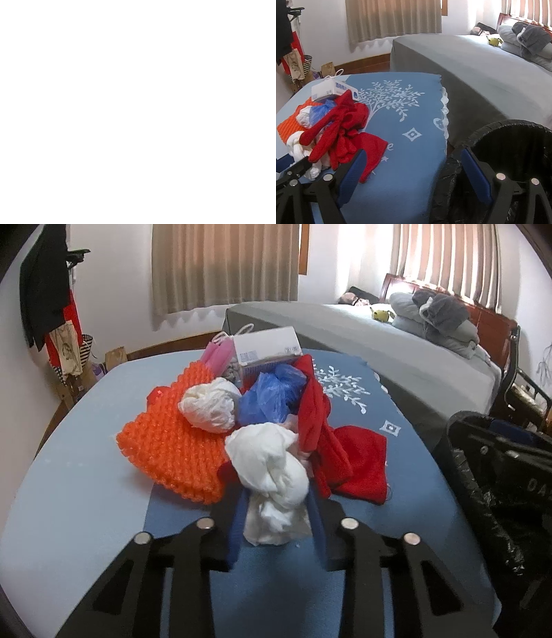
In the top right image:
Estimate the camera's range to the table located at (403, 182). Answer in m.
About 0.168 metres.
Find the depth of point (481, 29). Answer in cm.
About 211.3 centimetres.
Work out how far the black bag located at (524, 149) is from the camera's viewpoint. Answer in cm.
About 21.3 centimetres.
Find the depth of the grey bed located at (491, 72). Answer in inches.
About 22.0 inches.
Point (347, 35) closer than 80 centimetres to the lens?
No.
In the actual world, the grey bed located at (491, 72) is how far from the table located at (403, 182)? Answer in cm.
About 62.2 centimetres.
